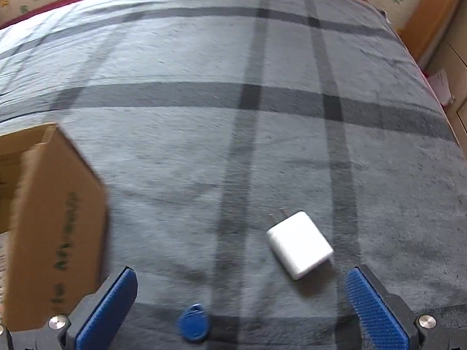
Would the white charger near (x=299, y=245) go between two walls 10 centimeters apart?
Yes.
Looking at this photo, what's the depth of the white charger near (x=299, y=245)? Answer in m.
0.220 meters.
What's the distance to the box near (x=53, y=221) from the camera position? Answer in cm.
15.0 centimeters.
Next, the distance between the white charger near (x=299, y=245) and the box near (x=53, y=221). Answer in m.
0.204 meters.
